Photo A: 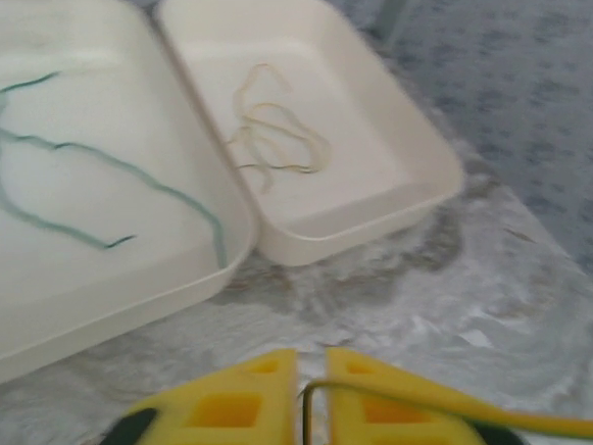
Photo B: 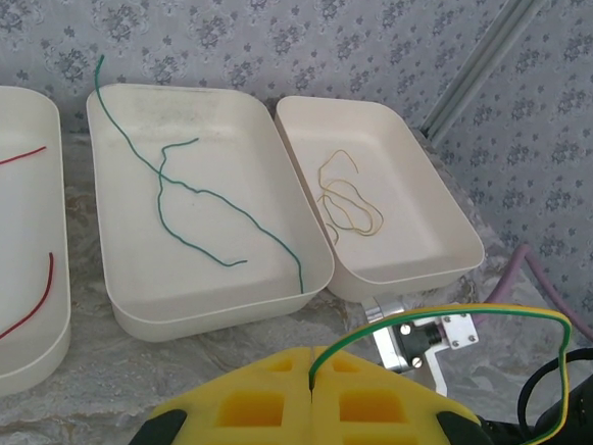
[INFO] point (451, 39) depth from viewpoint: 28.9 inches
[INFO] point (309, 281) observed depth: 20.7 inches
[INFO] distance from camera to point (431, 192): 26.7 inches
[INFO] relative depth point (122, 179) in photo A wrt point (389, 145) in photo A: -5.0 inches
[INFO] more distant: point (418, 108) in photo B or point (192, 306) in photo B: Point (418, 108) in photo B
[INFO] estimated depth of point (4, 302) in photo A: 12.6 inches
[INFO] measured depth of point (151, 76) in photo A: 18.1 inches
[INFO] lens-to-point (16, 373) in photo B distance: 12.7 inches
